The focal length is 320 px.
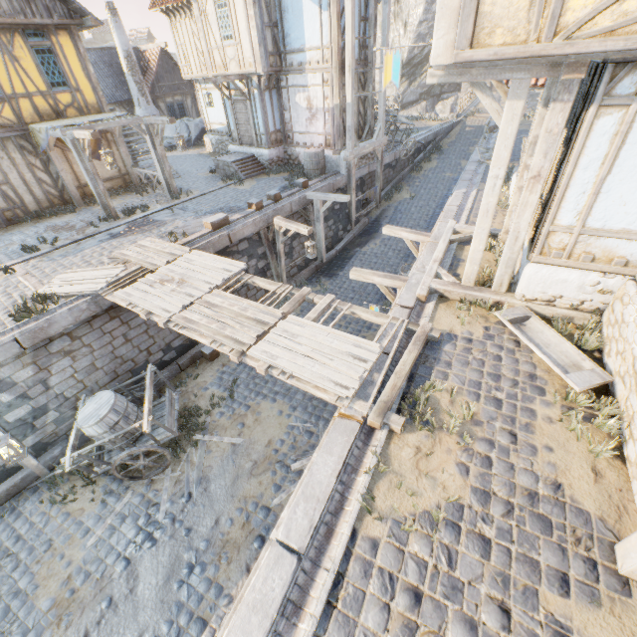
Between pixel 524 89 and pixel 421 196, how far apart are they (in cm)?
1415

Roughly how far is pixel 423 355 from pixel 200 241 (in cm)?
774

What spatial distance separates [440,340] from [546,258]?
2.39 m

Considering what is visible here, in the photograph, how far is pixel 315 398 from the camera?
907 cm

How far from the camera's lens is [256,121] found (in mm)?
15398

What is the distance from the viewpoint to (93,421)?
679cm

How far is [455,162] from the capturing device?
20.1 metres

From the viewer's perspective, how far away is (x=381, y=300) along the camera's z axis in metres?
12.5

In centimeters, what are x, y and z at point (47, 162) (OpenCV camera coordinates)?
(-1092, -627, 1283)

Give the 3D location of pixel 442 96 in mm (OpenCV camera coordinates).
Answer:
(15794, -28352, 40594)

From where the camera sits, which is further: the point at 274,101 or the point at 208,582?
the point at 274,101

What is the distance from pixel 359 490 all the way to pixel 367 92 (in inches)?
653

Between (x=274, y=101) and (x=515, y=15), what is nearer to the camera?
(x=515, y=15)

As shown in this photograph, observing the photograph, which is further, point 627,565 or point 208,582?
point 208,582

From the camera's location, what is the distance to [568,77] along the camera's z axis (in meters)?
4.09

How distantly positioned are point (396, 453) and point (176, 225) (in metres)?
10.7

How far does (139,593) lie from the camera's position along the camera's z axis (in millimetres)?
5914

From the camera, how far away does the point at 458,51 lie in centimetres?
423

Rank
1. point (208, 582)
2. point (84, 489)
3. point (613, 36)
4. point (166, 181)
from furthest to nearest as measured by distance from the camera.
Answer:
point (166, 181) → point (84, 489) → point (208, 582) → point (613, 36)

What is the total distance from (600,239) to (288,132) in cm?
1435

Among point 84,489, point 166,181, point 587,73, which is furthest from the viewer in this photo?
point 166,181

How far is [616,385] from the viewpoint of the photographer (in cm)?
464

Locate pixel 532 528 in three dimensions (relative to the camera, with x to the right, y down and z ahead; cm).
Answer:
(236, 230, 350)
